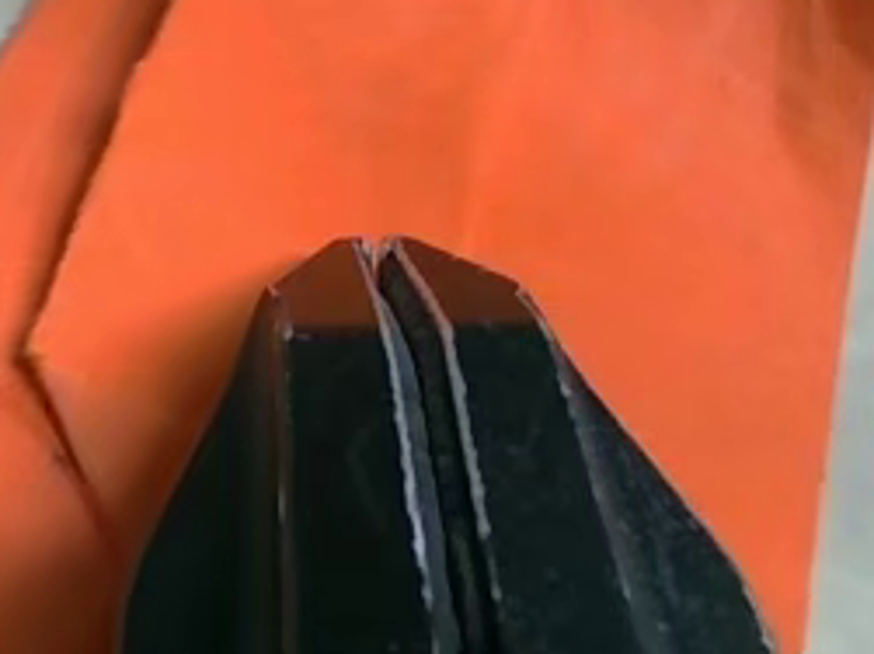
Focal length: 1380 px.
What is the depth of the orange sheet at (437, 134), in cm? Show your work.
Physical span ~ 6.2 cm
Opposite edges: (135, 80), (858, 210)
Span in the image = sqrt((858 - 135)**2 + (210 - 80)**2) = 735 px
Depth = focal length * physical span / span in the image = 1380 * 6.2 / 735 = 11.6 cm
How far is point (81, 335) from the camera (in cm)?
9.1
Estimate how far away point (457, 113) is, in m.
0.114
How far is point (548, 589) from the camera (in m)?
0.061
